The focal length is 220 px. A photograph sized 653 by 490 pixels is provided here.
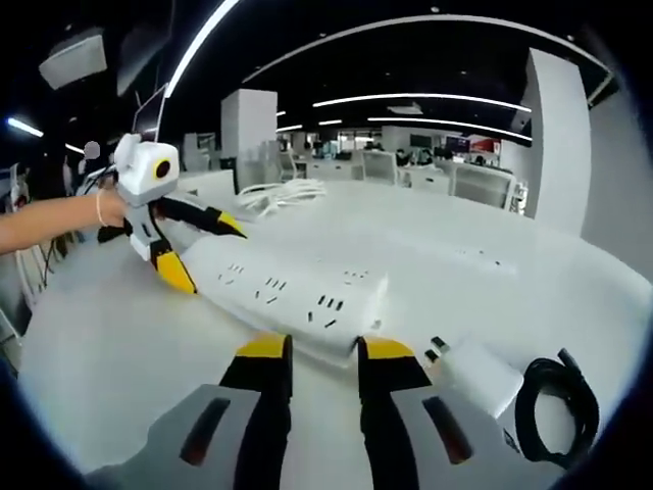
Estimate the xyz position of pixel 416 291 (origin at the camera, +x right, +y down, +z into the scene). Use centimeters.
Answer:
(9.2, 4.8, 20.0)

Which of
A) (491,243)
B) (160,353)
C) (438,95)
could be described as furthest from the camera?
(438,95)

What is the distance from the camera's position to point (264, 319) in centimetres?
14.2

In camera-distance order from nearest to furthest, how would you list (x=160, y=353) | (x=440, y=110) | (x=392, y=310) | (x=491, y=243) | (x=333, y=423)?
(x=333, y=423) → (x=160, y=353) → (x=392, y=310) → (x=491, y=243) → (x=440, y=110)

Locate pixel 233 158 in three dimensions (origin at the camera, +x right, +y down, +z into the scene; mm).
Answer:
(-2047, -1883, 4189)

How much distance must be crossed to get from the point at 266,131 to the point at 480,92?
16.229ft

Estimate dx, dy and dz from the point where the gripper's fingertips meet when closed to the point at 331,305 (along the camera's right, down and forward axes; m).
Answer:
(-0.008, -0.015, 0.010)

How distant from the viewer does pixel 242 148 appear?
406.0cm

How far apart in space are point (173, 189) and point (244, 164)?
178.75 inches

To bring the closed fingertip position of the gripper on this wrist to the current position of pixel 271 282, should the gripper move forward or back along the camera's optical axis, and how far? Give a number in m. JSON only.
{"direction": "forward", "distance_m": 0.032}

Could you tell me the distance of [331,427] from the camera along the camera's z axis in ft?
0.279

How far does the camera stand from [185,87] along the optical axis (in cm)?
321.0

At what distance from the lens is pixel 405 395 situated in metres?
0.057

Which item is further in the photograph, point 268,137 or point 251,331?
point 268,137

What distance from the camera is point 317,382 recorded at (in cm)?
11.4

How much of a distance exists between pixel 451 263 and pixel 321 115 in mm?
5948

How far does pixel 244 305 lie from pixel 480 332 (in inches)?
7.80

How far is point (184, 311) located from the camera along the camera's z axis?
0.162 meters

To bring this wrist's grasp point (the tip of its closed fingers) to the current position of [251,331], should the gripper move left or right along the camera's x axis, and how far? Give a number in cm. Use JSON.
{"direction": "left", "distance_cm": 6.9}

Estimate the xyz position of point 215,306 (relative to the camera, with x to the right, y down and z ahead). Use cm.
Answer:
(-10.2, 5.8, 17.5)

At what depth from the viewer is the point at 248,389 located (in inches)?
2.48

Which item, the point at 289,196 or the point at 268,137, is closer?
the point at 289,196

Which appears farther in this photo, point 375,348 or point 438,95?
point 438,95

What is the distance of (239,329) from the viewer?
15.3cm

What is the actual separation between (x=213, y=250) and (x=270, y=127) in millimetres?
5001

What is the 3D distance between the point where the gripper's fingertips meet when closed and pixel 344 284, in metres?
0.034

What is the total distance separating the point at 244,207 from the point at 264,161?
13.799ft
